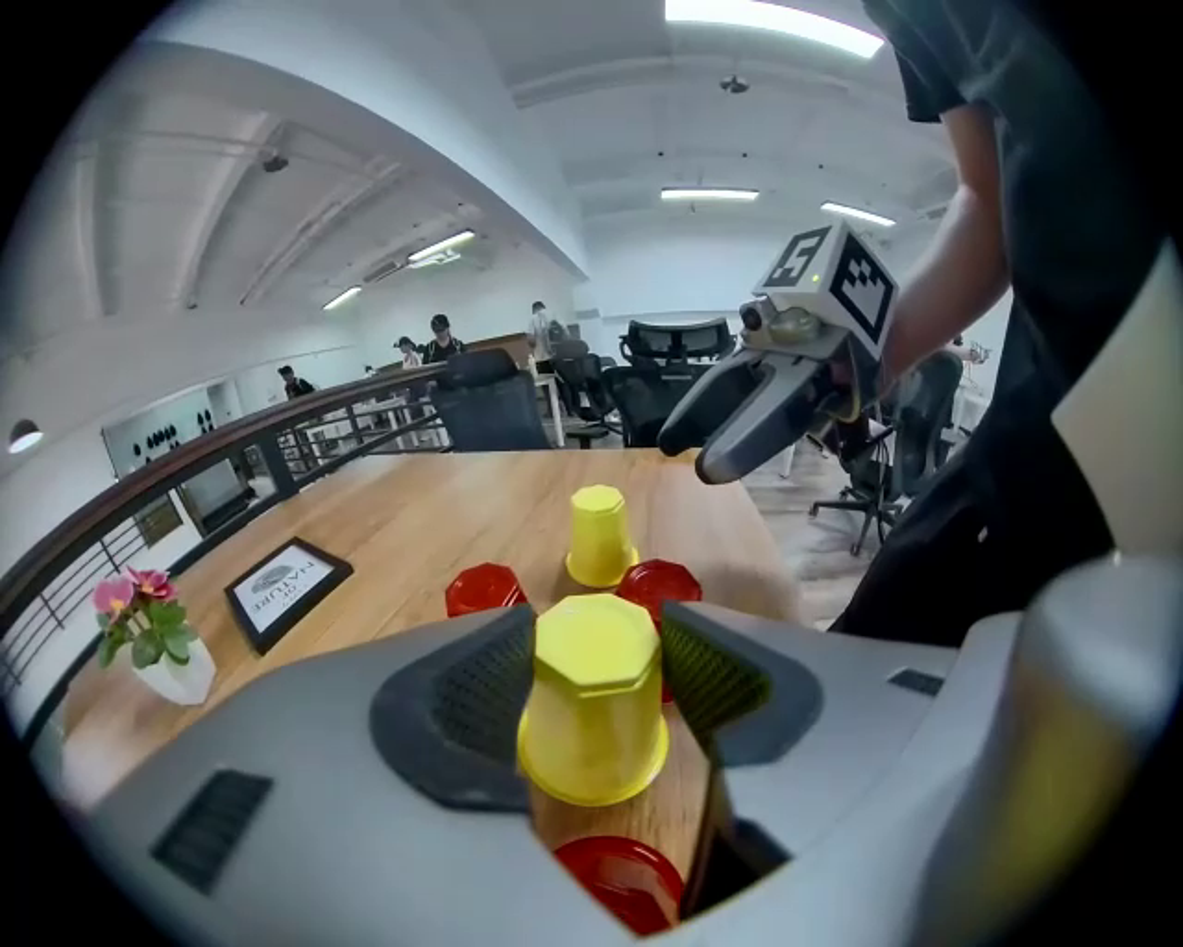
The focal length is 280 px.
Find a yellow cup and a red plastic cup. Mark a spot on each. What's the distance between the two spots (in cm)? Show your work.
Yellow cup: pixel (601, 553), depth ≈ 24.5 cm
Red plastic cup: pixel (483, 587), depth ≈ 15.9 cm
Offset across the image ≈ 7.6 cm
Depth offset = 24.5 - 15.9 = 8.6 cm
Distance = sqrt(offset across the image^2 + depth offset^2) = sqrt(7.6^2 + 8.6^2) = 11.5 cm
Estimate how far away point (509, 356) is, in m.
1.307
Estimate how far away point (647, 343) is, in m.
0.849
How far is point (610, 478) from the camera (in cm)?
46.0
